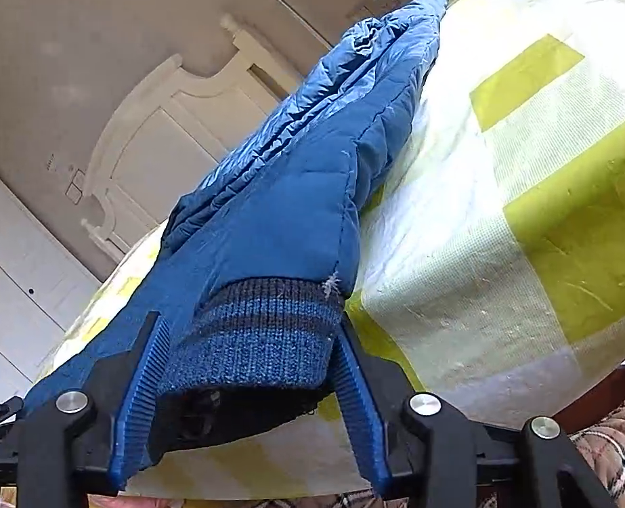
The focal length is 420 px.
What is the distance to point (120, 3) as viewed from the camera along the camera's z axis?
1.343 meters

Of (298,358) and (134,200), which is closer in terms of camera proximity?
(298,358)

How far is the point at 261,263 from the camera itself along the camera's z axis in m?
0.117

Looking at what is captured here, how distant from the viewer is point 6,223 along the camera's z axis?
2.198 metres

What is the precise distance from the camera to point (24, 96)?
1772 millimetres

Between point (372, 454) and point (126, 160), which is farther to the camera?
point (126, 160)

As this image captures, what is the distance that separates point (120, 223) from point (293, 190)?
2.216 m

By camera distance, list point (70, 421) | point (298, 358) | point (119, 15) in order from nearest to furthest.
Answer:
point (70, 421), point (298, 358), point (119, 15)

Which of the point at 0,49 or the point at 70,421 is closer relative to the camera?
the point at 70,421

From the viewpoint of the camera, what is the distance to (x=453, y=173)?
154 mm

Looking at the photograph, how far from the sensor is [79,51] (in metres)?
1.527

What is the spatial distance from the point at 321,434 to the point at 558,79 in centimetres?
18.6

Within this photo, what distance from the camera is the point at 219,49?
1.397 meters

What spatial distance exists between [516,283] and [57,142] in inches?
94.18

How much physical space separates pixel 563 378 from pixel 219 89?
1.553 meters

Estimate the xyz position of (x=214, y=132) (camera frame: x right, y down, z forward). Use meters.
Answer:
(-0.383, -0.485, 1.587)

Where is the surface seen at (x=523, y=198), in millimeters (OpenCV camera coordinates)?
(62, -14, 110)

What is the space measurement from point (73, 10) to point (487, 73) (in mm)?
1917

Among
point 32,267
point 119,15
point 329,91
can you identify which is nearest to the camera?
point 329,91

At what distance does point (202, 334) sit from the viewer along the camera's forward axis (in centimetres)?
10.7

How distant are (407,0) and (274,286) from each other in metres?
1.342

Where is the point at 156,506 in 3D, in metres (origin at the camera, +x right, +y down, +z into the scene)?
(-0.188, 0.337, 0.447)

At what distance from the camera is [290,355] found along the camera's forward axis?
0.325ft
